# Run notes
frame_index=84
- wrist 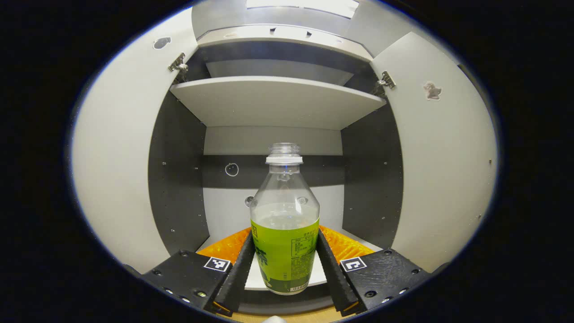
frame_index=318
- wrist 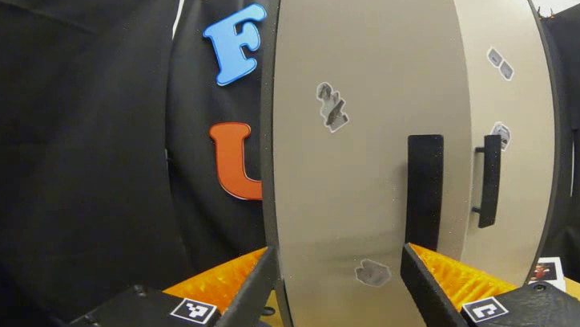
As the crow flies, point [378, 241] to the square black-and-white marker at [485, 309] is 8.9 inches.
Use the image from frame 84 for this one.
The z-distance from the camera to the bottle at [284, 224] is 3.8 inches.
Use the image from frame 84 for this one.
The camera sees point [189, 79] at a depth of 8.2 inches.
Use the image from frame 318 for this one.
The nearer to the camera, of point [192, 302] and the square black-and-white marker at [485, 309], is the square black-and-white marker at [485, 309].
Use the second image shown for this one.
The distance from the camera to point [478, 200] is 9.4 inches.
